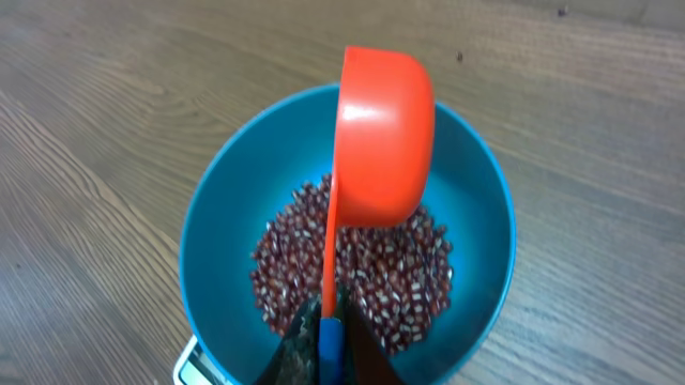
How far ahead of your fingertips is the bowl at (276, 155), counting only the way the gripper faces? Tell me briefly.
145 millimeters ahead.
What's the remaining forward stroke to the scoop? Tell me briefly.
Approximately 28 millimeters.
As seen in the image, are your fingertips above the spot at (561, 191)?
No.
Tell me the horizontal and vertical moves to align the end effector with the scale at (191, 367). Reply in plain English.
Needs 107 millimeters left and 145 millimeters down to point at the scale.
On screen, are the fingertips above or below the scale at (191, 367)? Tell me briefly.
In the camera image, the fingertips are above the scale at (191, 367).
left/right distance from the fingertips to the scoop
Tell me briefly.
About 13 millimeters right, I think.
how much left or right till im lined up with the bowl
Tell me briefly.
42 millimeters left or so.
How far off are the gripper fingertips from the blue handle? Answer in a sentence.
The blue handle is 22 millimeters away.
